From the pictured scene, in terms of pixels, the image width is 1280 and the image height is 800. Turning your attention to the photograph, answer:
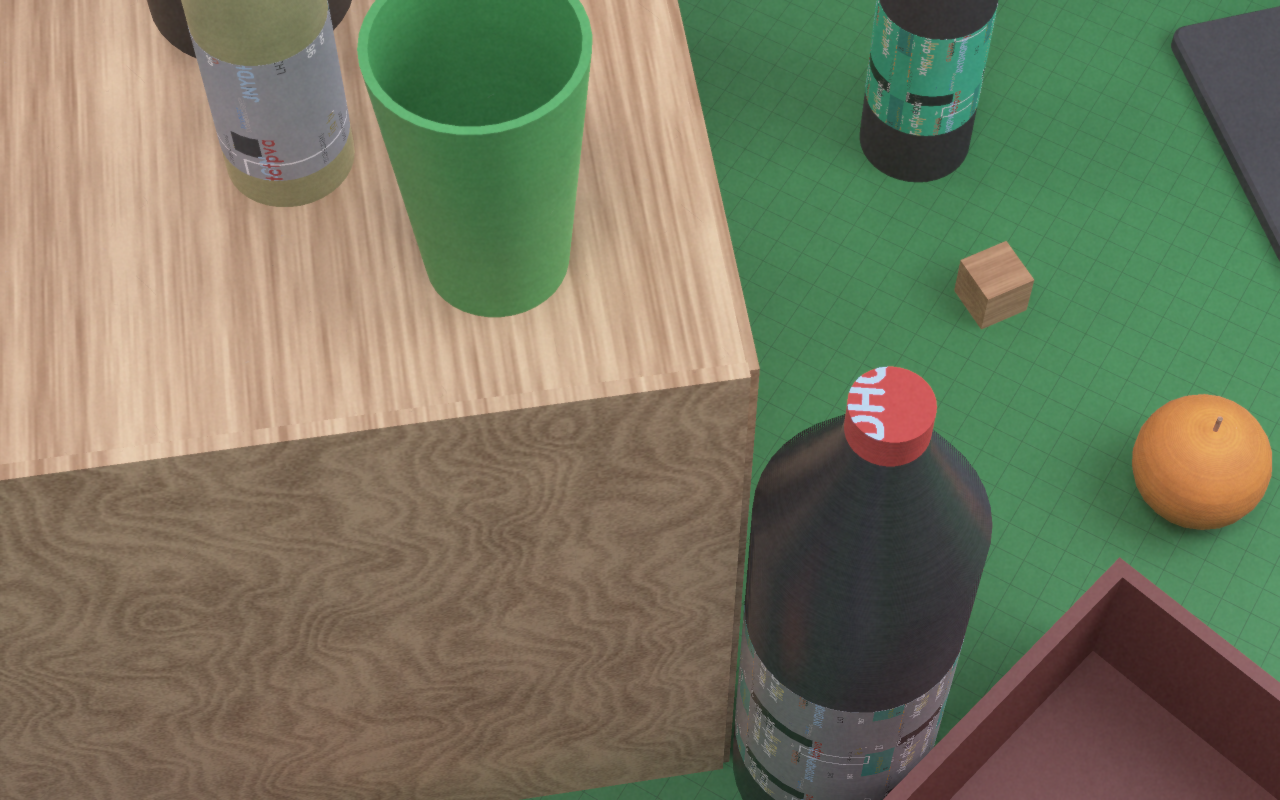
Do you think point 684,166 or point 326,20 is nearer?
point 326,20

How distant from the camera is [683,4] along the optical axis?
48.76 inches

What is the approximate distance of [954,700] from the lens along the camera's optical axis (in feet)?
3.321

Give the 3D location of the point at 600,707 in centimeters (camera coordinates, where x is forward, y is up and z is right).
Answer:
(91.5, -12.9, -1.7)

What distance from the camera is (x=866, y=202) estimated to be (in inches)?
45.83

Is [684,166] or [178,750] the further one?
[178,750]

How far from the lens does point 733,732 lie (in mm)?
1005

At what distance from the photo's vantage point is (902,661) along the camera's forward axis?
2.644 feet

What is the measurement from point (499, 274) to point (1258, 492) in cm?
47.5

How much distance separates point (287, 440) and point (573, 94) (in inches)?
5.99

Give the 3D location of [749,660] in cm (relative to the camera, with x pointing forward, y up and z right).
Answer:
(87.3, -10.4, 4.4)

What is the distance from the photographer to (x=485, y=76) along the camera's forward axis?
0.698 metres

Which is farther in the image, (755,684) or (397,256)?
(755,684)

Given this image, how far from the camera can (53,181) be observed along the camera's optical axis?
2.477 feet

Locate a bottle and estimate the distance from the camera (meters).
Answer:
(856,597), 0.771 meters

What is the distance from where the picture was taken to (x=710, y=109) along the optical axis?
1.198m

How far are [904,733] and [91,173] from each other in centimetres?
38.2

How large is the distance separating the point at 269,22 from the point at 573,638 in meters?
0.292
